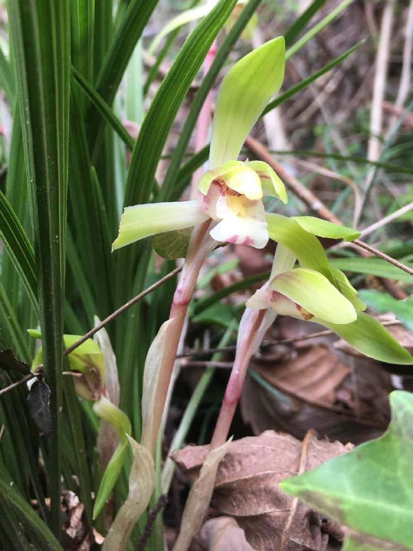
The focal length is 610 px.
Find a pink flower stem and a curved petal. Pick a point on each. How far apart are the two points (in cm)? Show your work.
Pink flower stem: pixel (179, 314), depth ~ 15.4 cm
Curved petal: pixel (157, 220), depth ~ 14.4 cm
Gap in the image plane ~ 2.3 cm
Depth gap = 15.4 - 14.4 = 1.0 cm
Straight-line distance = sqrt(gap in the image plane**2 + depth gap**2) = sqrt(2.3**2 + 1.0**2) = 2.5 cm
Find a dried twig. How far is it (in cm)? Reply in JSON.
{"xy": [121, 310], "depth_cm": 15.4}
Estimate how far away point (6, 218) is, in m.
0.141
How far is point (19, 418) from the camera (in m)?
0.163
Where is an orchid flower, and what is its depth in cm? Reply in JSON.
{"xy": [224, 171], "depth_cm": 14.1}
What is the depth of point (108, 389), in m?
0.166
